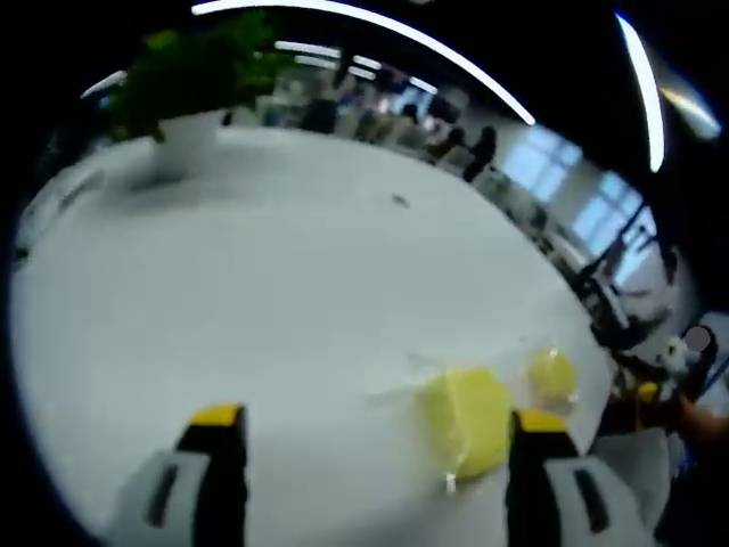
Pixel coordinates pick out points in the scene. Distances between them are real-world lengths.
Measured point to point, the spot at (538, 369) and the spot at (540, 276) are 17.4 inches apart.
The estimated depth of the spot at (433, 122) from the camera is 106.5 inches.
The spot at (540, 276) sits 22.8 inches from the camera.
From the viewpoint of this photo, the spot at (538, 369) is 10.2 inches away.
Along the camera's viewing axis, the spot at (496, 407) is 6.5 inches out.
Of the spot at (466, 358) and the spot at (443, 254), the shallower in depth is the spot at (466, 358).
